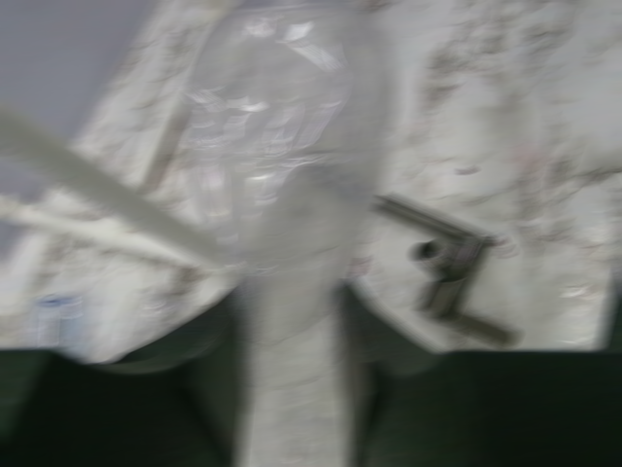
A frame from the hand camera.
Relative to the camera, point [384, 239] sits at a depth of 38.2 centimeters.
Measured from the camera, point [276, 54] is 8.6 centimeters away.
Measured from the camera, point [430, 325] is 34.2 centimeters away.
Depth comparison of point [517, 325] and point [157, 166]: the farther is point [157, 166].
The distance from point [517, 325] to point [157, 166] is 46.7 centimeters.
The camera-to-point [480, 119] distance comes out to 39.2 centimeters.
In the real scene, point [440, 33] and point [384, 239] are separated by 26.1 centimeters, point to point.
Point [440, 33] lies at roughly 44.3 centimeters from the camera.
